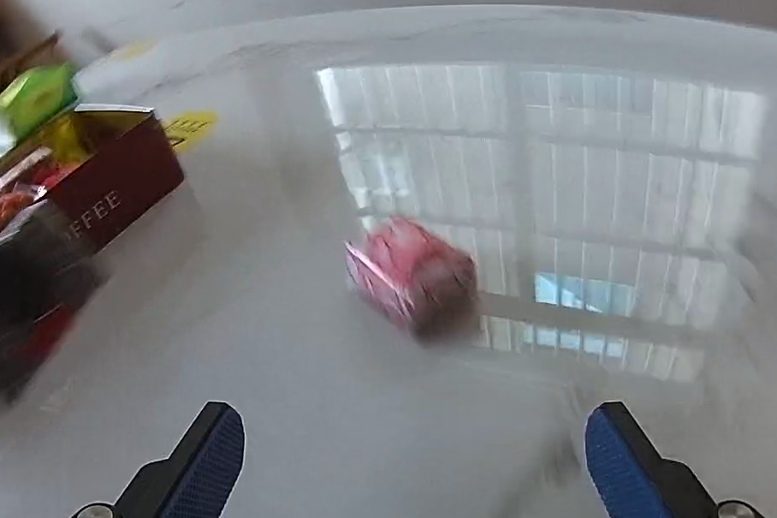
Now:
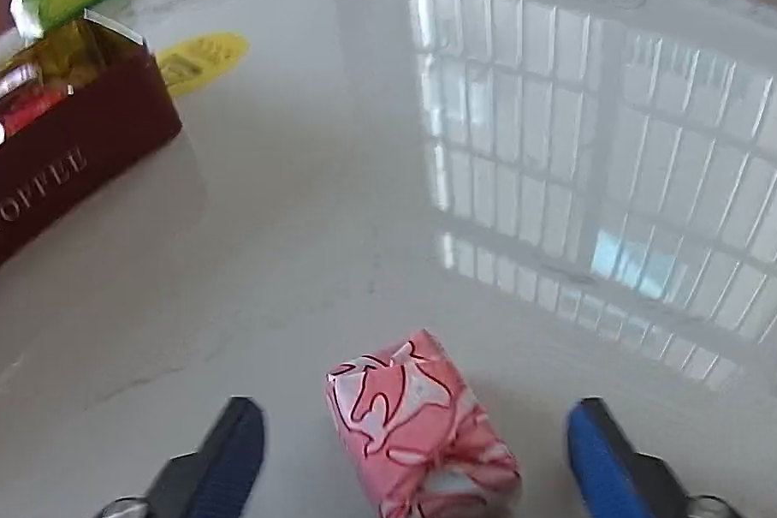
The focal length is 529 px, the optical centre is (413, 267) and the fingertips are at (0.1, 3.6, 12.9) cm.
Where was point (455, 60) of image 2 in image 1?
[369, 136]
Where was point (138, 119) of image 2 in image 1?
[151, 171]
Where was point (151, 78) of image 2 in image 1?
[158, 138]
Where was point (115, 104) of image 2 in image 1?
[132, 160]
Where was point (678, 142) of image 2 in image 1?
[587, 160]
